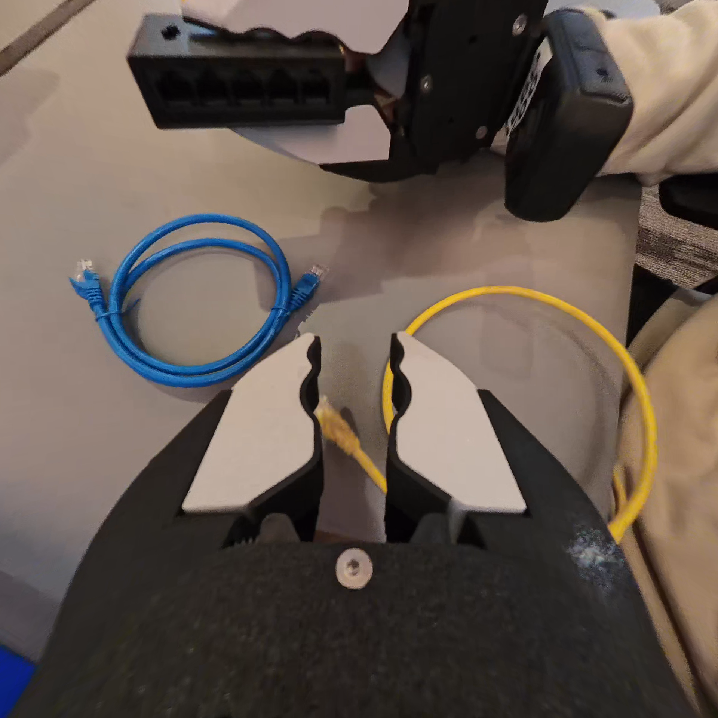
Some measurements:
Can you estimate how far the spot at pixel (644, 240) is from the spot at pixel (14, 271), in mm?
about 1669 mm

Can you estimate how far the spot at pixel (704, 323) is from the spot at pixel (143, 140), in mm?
about 514 mm

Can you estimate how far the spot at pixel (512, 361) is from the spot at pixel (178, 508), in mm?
about 213 mm

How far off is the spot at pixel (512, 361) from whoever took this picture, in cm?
about 21.4 cm

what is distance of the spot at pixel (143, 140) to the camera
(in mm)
about 259 mm

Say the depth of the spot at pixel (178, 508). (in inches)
about 2.4 in

